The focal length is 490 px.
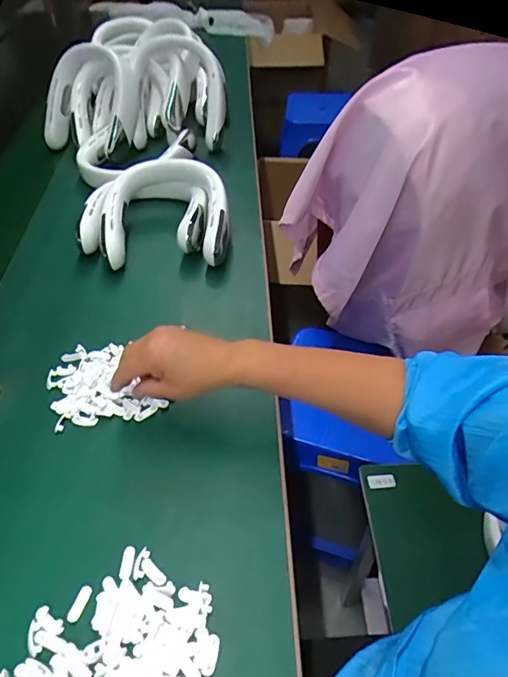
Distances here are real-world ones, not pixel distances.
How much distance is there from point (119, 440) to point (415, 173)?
59.2 cm

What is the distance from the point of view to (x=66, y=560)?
17.45 inches

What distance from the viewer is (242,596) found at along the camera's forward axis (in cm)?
42.0

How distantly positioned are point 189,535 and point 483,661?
268 mm

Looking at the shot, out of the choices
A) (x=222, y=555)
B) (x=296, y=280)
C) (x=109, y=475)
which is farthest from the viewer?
(x=296, y=280)

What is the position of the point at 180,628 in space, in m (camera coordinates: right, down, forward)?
(-0.060, 0.237, 0.403)

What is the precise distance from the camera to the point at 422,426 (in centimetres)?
41.2

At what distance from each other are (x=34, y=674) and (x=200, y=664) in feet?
0.419

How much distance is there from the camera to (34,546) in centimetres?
45.2

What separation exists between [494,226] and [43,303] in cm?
69.4

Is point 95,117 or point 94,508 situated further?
point 95,117

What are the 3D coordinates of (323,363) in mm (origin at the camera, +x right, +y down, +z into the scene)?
(67, 24, 476)

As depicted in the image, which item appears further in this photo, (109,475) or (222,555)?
(109,475)

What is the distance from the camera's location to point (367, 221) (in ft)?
2.406

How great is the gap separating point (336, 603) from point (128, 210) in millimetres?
986

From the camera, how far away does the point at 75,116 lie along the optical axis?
0.943 metres

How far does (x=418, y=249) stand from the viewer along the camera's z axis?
824 mm

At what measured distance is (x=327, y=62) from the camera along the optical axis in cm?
199.7

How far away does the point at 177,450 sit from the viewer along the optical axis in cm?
53.4

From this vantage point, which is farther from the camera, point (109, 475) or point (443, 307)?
point (443, 307)

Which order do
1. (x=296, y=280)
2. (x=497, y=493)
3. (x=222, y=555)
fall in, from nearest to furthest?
(x=497, y=493), (x=222, y=555), (x=296, y=280)

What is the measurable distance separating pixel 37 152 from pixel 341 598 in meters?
1.215

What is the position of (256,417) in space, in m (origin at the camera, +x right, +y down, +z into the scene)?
(0.002, 0.086, 0.540)
